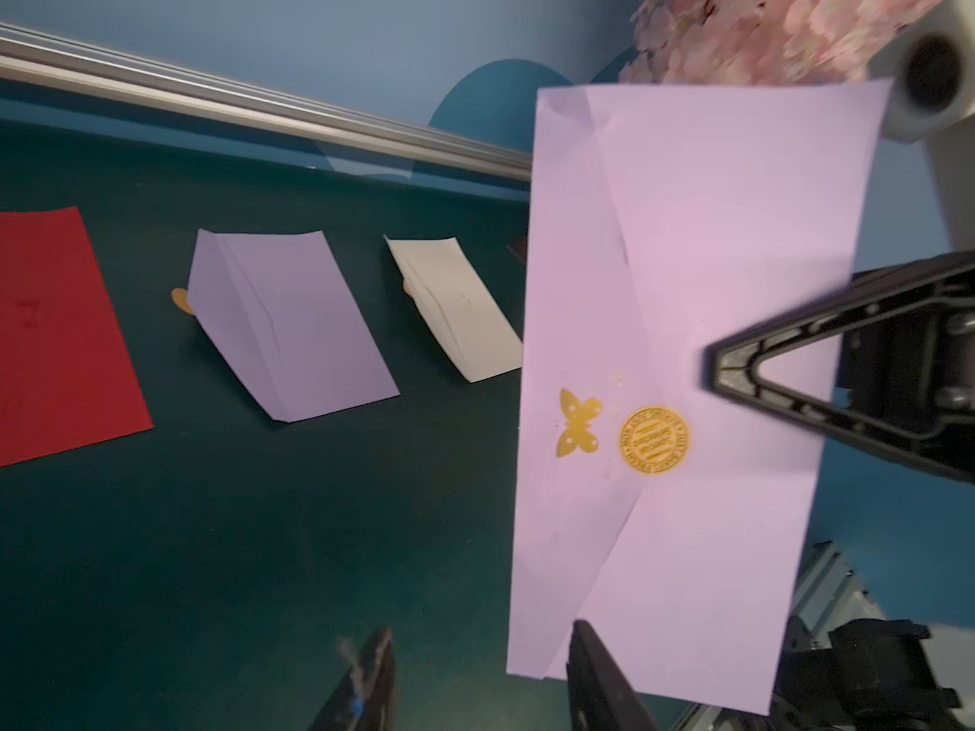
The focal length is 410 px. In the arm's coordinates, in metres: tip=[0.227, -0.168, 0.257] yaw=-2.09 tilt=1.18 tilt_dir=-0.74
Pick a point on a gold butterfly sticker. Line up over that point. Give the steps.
Gold butterfly sticker: at (577, 421)
Spot straight below the gripper: (310, 699)
Offset right in the picture ≈ 0.039 m
Offset up in the picture ≈ 0.066 m
Picture right, in the arm's axes = (cos(yaw), sin(yaw)) = (cos(-2.09), sin(-2.09)) = (-0.496, -0.868)
Picture up, in the arm's axes = (-sin(yaw), cos(yaw)) = (0.868, -0.496)
Move = offset right × picture right + offset up × picture up = 0.039 × (-0.496, -0.868) + 0.066 × (0.868, -0.496) = (0.038, -0.067) m
New position = tip + move = (0.227, -0.168) + (0.038, -0.067) = (0.265, -0.235) m
Length of the move = √(0.038² + (-0.067)²) = 0.077 m
Lined up before the move (within 0.02 m)? 0.077 ≥ 0.02, so no
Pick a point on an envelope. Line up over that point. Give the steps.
Envelope: at (696, 284)
Spot straight below the gripper: (310, 699)
Offset right in the picture ≈ 0.057 m
Offset up in the picture ≈ 0.095 m
Picture right, in the arm's axes = (cos(yaw), sin(yaw)) = (cos(-2.09), sin(-2.09)) = (-0.496, -0.868)
Picture up, in the arm's axes = (-sin(yaw), cos(yaw)) = (0.868, -0.496)
Move = offset right × picture right + offset up × picture up = 0.057 × (-0.496, -0.868) + 0.095 × (0.868, -0.496) = (0.054, -0.097) m
New position = tip + move = (0.227, -0.168) + (0.054, -0.097) = (0.281, -0.265) m
Length of the move = √(0.054² + (-0.097)²) = 0.111 m
Lined up before the move (within 0.02 m)? 0.111 ≥ 0.02, so no
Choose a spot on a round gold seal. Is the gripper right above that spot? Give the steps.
Round gold seal: at (653, 440)
Spot straight below the gripper: (310, 699)
Offset right in the picture ≈ 0.064 m
Offset up in the picture ≈ 0.061 m
Picture right, in the arm's axes = (cos(yaw), sin(yaw)) = (cos(-2.09), sin(-2.09)) = (-0.496, -0.868)
Picture up, in the arm's axes = (-sin(yaw), cos(yaw)) = (0.868, -0.496)
Move = offset right × picture right + offset up × picture up = 0.064 × (-0.496, -0.868) + 0.061 × (0.868, -0.496) = (0.021, -0.086) m
New position = tip + move = (0.227, -0.168) + (0.021, -0.086) = (0.248, -0.254) m
Length of the move = √(0.021² + (-0.086)²) = 0.089 m
Lined up (within 0.02 m)? 0.089 ≥ 0.02, so no
